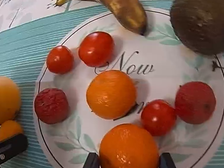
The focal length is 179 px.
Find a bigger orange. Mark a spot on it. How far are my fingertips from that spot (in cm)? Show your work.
Where the fingertips would meet: pixel (130, 159), depth ≈ 12.9 cm
Bigger orange: pixel (129, 156), depth ≈ 10.5 cm
Ahead = object depth − fingertip depth = 10.5 − 12.9 = -2.4 cm
Right of the fingertips ≈ -0.1 cm
Down from the fingertips ≈ -0.9 cm
Straight-line distance = √(ahead² + right² + down²) = √((-2.4)² + (-0.1)² + (-0.9)²) = 2.6 cm
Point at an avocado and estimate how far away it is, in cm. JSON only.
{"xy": [205, 21], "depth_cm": 11.3}
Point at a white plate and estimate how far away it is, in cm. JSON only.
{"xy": [186, 73], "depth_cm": 15.6}
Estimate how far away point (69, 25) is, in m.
0.204
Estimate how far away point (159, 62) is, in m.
0.164
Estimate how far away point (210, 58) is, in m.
0.155
